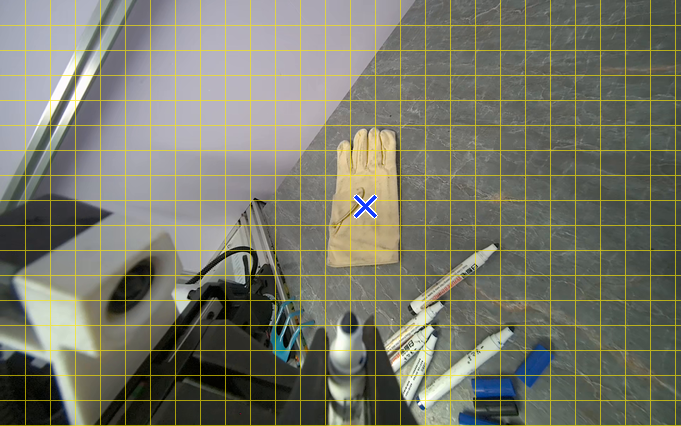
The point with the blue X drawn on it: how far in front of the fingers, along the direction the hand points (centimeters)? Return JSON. {"value_cm": 29.5}
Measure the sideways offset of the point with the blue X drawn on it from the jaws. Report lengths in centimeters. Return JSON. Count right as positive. {"right_cm": 3.9}
